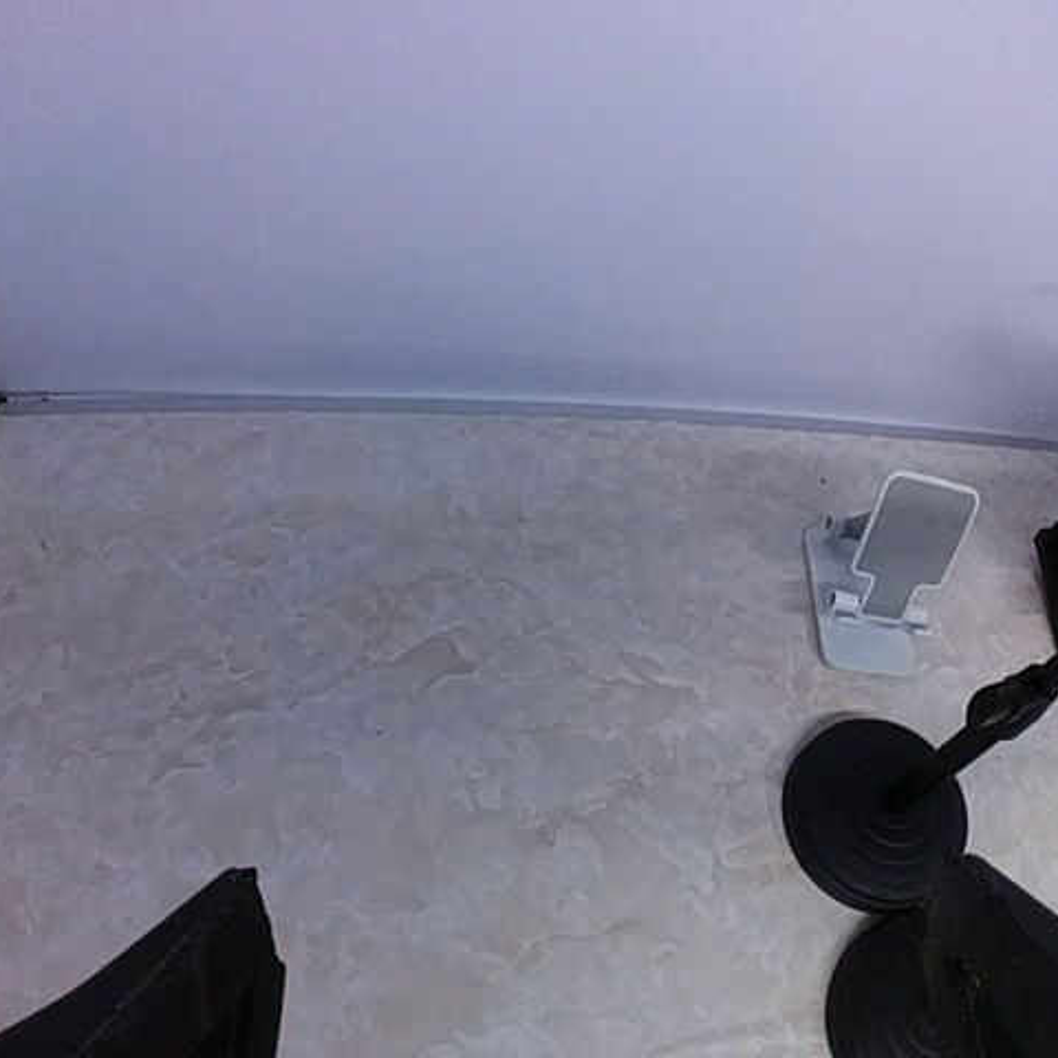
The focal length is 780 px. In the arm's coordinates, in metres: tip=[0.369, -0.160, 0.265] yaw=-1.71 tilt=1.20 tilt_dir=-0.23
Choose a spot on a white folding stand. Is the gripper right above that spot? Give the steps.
White folding stand: at (869, 560)
Where the gripper would land: (470, 1042)
Error right in the picture ~ 0.206 m
Error up in the picture ~ 0.247 m
Picture right, in the arm's axes = (cos(yaw), sin(yaw)) = (cos(-1.71), sin(-1.71)) = (-0.139, -0.990)
Picture up, in the arm's axes = (-sin(yaw), cos(yaw)) = (0.990, -0.139)
Move = error right * picture right + error up * picture up = 0.206 * (-0.139, -0.990) + 0.247 * (0.990, -0.139) = (0.216, -0.238) m
Target = tip + move = (0.369, -0.160) + (0.216, -0.238) = (0.585, -0.398) m
Distance to move = sqrt(0.216**2 + (-0.238)**2) = 0.321 m
Lined up (within 0.02 m)? 0.321 >= 0.02, so no
